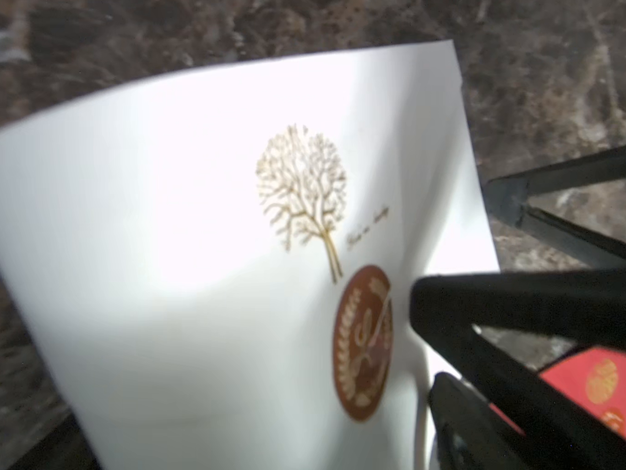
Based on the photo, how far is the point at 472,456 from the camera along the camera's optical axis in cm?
8.7

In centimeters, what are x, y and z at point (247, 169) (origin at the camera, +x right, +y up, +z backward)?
(-1.3, 1.3, -6.0)

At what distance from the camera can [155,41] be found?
85 mm

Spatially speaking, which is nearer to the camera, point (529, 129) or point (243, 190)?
point (243, 190)

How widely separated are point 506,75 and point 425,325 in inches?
4.85

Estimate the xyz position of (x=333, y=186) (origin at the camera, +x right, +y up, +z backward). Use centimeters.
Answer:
(0.4, 1.1, -7.7)

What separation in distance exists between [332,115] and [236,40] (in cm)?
4.5

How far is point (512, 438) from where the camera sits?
7.6 cm

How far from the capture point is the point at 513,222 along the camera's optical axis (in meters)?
0.15

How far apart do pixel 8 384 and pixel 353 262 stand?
0.10m

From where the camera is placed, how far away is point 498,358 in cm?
8.0

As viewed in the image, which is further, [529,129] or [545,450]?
[529,129]

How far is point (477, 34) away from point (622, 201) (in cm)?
13.9

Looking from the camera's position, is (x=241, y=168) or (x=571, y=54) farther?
(x=571, y=54)

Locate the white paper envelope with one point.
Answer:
(202, 254)

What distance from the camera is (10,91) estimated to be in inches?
2.77

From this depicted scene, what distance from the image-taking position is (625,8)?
187 millimetres

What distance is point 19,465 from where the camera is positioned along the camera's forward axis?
58mm
